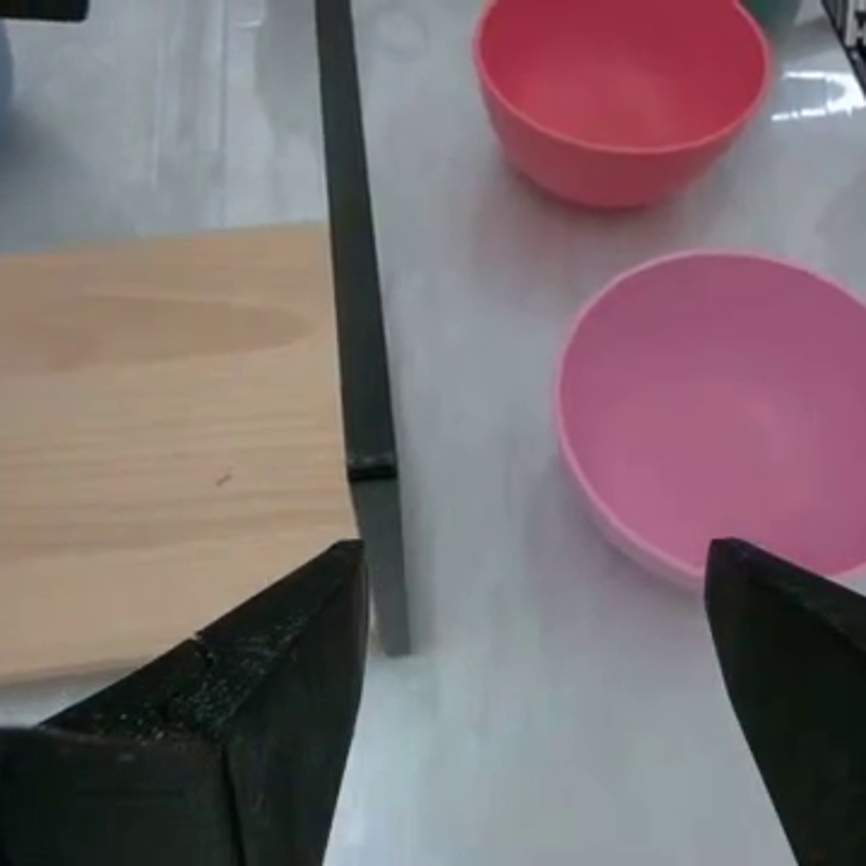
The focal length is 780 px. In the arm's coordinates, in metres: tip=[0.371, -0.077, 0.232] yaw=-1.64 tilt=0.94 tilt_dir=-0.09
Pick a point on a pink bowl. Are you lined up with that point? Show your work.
Pink bowl: at (751, 417)
Where the gripper would land if lowered vertically: (480, 815)
Error right in the picture ≈ 0.127 m
Error up in the picture ≈ 0.165 m
Picture right, in the arm's axes = (cos(yaw), sin(yaw)) = (cos(-1.64), sin(-1.64)) = (-0.069, -0.998)
Picture up, in the arm's axes = (-sin(yaw), cos(yaw)) = (0.998, -0.069)
Move = error right * picture right + error up * picture up = 0.127 * (-0.069, -0.998) + 0.165 * (0.998, -0.069) = (0.156, -0.138) m
Goal = tip + move = (0.371, -0.077) + (0.156, -0.138) = (0.527, -0.215) m
Length of the move = sqrt(0.156^2 + (-0.138)^2) = 0.208 m
Lined up (within 0.02 m)? 0.208 >= 0.02, so no
